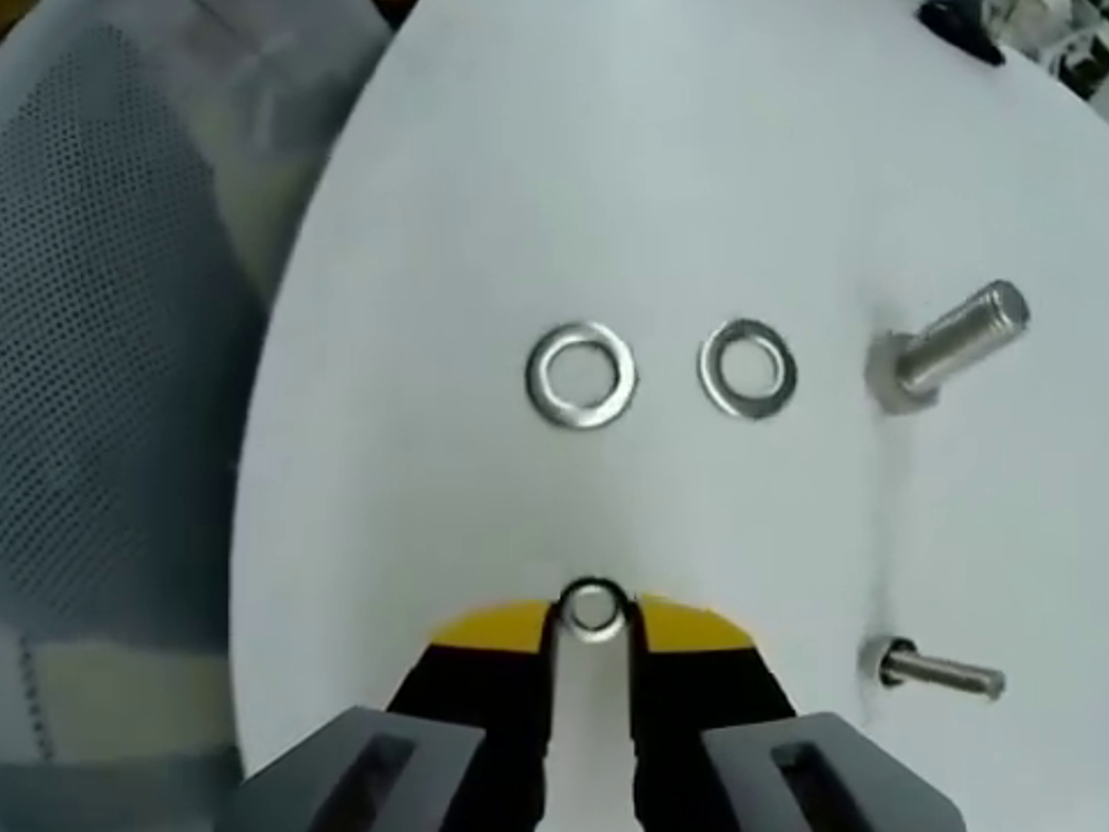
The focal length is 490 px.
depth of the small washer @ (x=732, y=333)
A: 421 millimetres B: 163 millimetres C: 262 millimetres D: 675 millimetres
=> B
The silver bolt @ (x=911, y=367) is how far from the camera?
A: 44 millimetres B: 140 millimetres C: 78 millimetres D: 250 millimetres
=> B
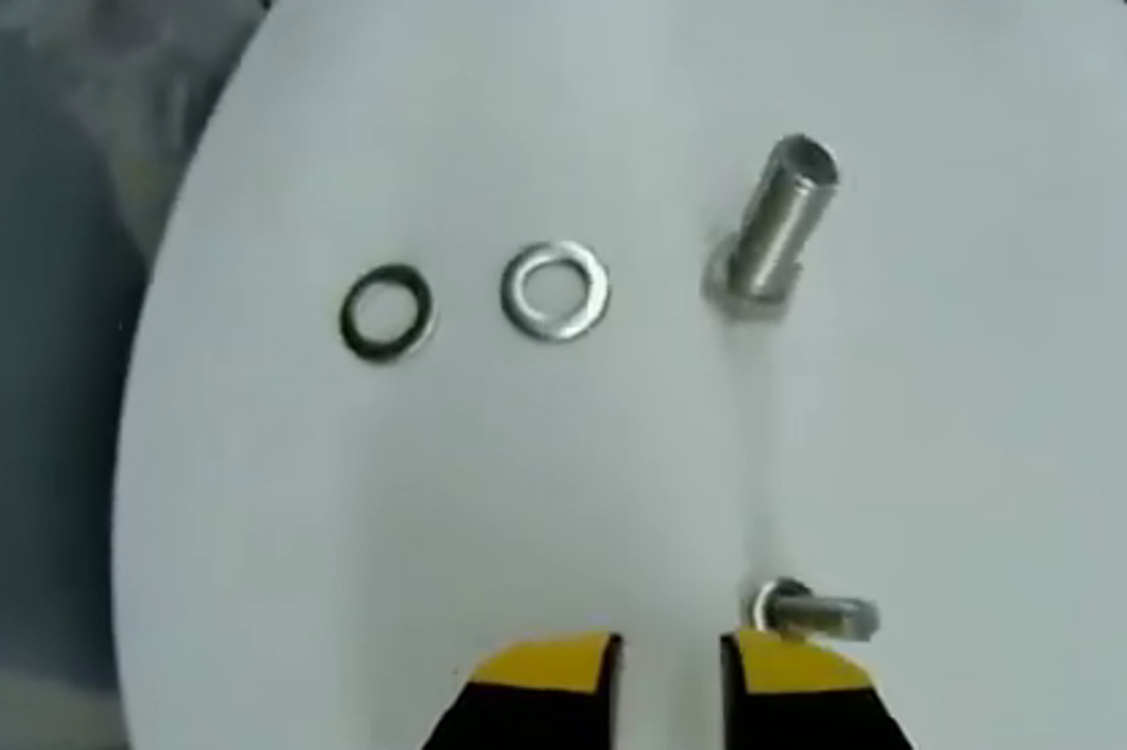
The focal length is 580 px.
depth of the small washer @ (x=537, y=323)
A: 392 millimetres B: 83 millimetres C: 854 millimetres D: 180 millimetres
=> D
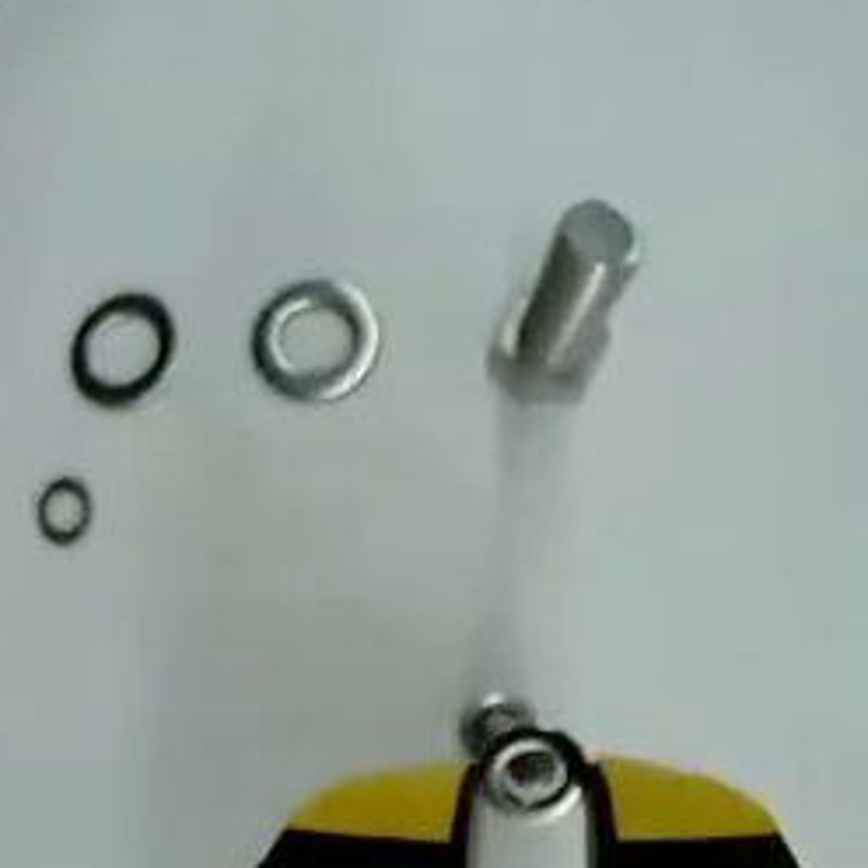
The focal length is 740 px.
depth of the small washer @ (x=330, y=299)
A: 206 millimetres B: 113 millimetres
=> A
